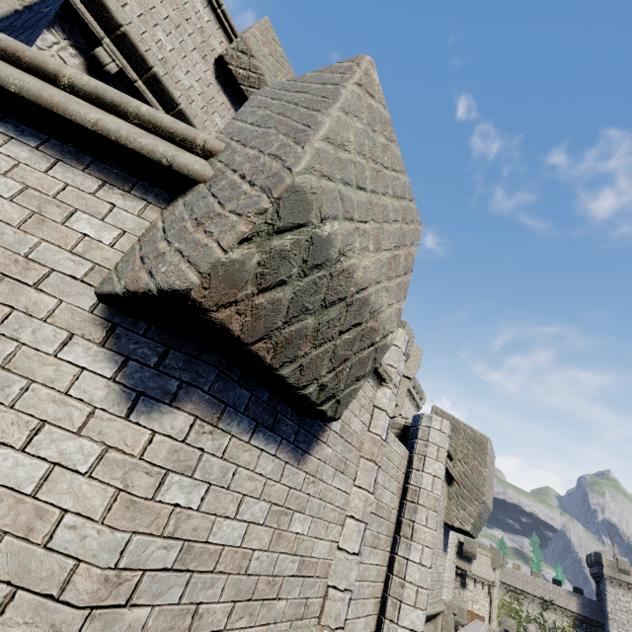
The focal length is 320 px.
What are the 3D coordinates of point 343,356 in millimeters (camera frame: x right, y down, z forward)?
(160, 241, 1856)

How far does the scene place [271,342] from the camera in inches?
57.6

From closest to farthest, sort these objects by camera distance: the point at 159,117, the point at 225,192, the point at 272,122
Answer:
the point at 225,192, the point at 272,122, the point at 159,117

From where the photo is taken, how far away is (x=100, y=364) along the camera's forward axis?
4.74ft

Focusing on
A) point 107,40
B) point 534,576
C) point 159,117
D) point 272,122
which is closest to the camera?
point 272,122

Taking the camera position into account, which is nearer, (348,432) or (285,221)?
(285,221)

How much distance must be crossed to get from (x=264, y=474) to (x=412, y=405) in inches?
2388

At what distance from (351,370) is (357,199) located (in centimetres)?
100

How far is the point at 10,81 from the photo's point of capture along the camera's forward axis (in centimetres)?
170

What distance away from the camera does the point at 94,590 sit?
116 centimetres

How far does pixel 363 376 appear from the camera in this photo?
207 centimetres

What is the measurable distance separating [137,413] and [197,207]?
1.00 meters

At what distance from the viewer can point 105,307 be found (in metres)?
1.55

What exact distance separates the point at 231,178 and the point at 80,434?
1.34m

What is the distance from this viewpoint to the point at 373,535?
14.1ft

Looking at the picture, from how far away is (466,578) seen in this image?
1427 inches

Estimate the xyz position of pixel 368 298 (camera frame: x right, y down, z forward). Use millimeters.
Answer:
(309, -101, 1848)

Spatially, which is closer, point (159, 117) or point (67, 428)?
point (67, 428)

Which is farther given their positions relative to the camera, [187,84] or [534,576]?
[534,576]

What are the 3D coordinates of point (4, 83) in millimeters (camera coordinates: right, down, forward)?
(-1671, -1248, 1695)

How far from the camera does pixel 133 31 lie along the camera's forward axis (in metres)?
5.17

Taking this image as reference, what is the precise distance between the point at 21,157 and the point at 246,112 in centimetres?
144

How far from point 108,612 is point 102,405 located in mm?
769
